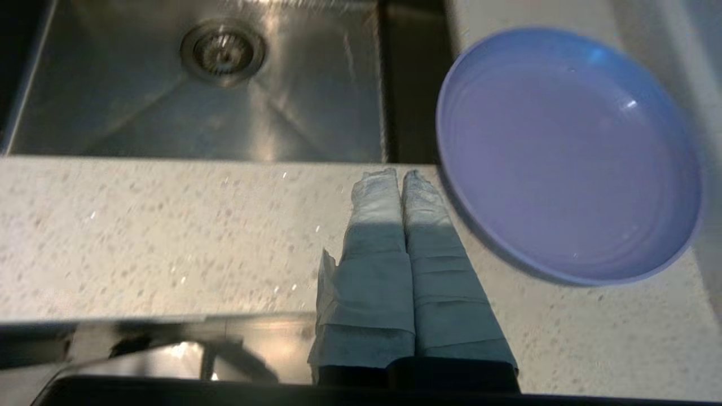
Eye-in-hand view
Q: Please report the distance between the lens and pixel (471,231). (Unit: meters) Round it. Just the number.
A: 0.25
